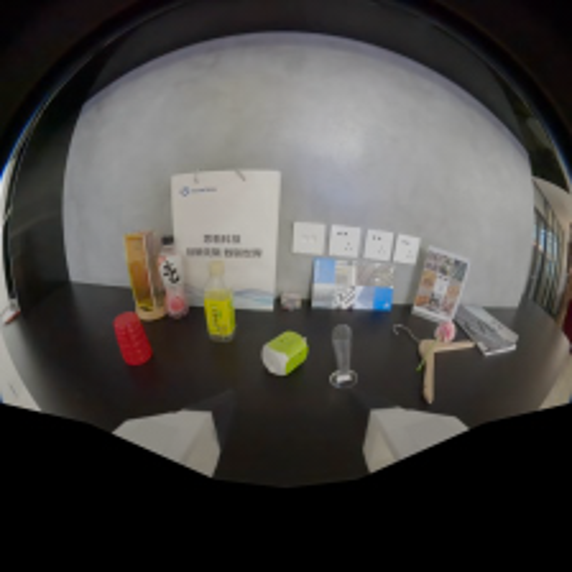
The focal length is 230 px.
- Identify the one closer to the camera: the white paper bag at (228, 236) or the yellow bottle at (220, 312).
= yellow bottle
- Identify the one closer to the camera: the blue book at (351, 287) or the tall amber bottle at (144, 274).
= tall amber bottle
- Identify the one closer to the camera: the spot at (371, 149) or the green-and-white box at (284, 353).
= green-and-white box at (284, 353)
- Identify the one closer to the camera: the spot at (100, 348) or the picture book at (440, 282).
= spot at (100, 348)
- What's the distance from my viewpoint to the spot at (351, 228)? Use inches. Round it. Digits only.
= 23
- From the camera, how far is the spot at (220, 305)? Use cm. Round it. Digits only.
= 41
